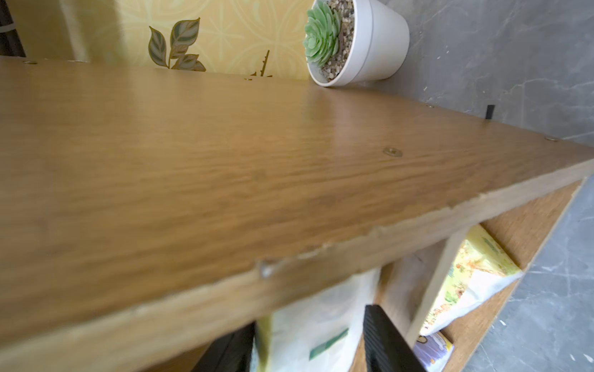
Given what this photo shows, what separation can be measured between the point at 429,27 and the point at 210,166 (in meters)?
0.277

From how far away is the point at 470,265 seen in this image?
18.0 cm

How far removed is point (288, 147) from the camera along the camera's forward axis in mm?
93

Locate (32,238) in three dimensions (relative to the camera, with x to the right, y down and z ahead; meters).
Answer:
(-0.046, 0.008, 0.044)

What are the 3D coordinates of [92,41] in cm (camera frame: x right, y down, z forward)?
(-25.6, -16.9, 30.8)

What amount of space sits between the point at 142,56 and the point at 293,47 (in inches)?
9.05

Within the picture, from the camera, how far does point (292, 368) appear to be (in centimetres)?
9.6

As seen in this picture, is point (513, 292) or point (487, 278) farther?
point (513, 292)

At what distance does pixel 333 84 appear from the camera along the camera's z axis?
25.2 cm

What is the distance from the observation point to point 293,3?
0.381 meters

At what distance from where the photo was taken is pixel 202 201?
2.22 inches

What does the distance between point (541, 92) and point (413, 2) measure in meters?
0.154

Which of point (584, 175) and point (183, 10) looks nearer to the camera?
point (584, 175)

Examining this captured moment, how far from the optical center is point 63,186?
5.7 centimetres

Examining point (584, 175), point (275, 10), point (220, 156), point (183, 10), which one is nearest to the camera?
point (220, 156)

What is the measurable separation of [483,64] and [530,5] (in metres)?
0.044

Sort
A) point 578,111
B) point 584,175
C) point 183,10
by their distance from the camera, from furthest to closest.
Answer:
point 183,10, point 578,111, point 584,175

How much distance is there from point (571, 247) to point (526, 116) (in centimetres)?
9.7

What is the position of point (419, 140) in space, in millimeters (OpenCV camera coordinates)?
(63, -22, 122)

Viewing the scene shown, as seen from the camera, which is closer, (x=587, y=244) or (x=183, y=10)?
(x=587, y=244)

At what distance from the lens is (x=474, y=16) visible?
0.206m

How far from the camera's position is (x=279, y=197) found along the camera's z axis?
6.0 cm

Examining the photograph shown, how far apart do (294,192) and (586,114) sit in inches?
8.86
